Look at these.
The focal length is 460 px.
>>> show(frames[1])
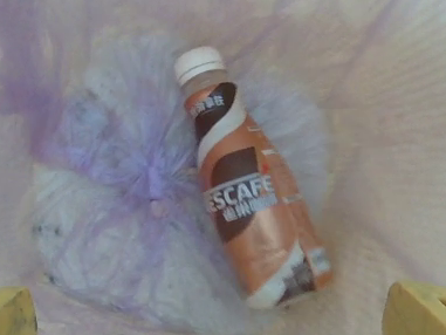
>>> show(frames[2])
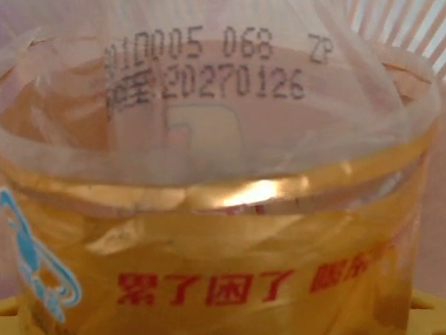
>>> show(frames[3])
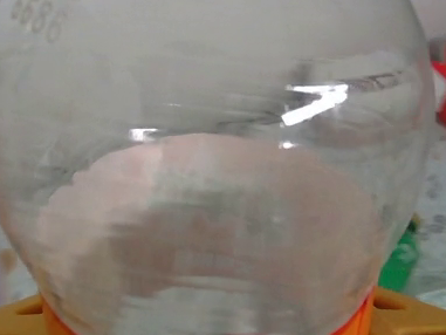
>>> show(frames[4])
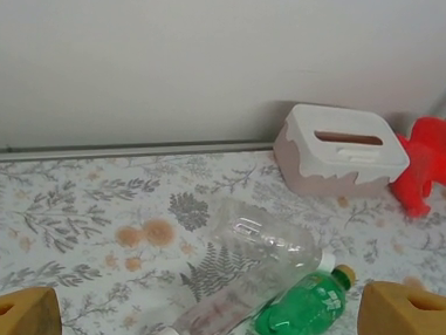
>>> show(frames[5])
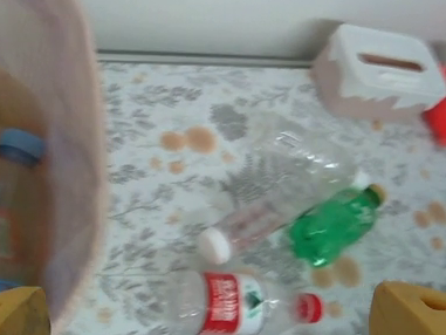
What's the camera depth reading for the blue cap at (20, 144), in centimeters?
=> 30.7 centimetres
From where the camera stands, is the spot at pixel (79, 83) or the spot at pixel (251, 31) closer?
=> the spot at pixel (79, 83)
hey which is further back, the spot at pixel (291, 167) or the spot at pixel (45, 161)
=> the spot at pixel (291, 167)
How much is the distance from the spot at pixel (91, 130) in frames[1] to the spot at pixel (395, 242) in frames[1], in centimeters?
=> 20.0 centimetres
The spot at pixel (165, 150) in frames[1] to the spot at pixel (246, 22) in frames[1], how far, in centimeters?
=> 10.3 centimetres
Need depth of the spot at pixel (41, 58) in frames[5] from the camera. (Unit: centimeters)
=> 28.1 centimetres
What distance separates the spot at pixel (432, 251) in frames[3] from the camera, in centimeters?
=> 60.8 centimetres
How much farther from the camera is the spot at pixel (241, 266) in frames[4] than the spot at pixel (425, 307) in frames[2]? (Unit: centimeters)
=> 53.2 centimetres
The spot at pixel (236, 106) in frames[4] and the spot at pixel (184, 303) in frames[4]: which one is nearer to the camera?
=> the spot at pixel (184, 303) in frames[4]
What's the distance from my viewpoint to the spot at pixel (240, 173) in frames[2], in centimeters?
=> 5.4 centimetres
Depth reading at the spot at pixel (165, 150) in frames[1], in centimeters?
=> 31.3 centimetres
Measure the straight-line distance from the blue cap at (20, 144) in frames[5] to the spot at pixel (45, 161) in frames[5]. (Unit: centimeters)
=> 2.0 centimetres
